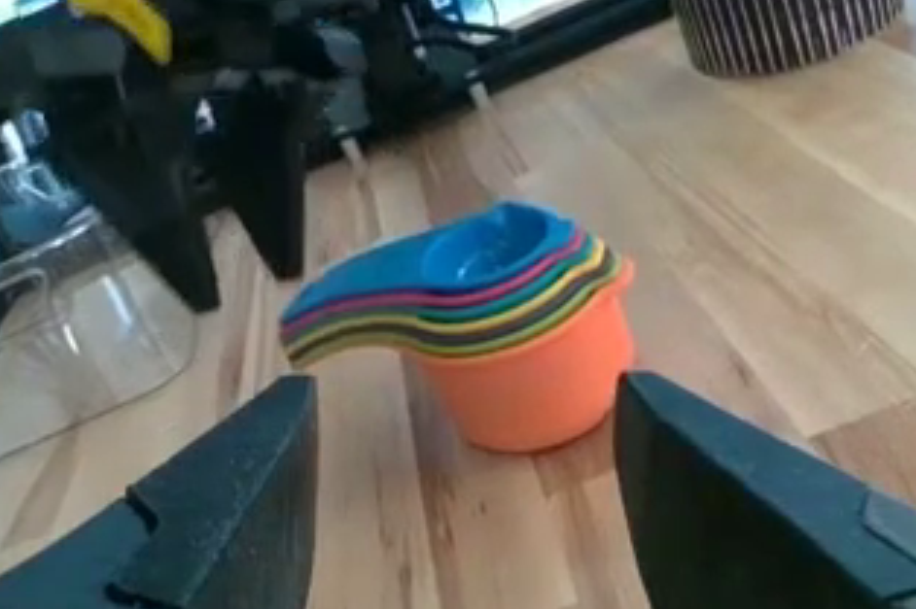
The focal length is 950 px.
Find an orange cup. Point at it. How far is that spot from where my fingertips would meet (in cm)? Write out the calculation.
Where the fingertips would meet: pixel (481, 414), depth ≈ 10.9 cm
Orange cup: pixel (529, 394), depth ≈ 34.8 cm
Forward = object depth - fingertip depth = 34.8 - 10.9 = 23.9 cm
Right of the fingertips ≈ 4.1 cm
Down from the fingertips ≈ 3.4 cm
Total distance = sqrt(forward^2 + right^2 + down^2) = sqrt(23.9^2 + 4.1^2 + 3.4^2) = 24.5 cm
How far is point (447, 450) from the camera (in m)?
0.38
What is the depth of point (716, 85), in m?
0.58
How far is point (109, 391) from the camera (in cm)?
53.0
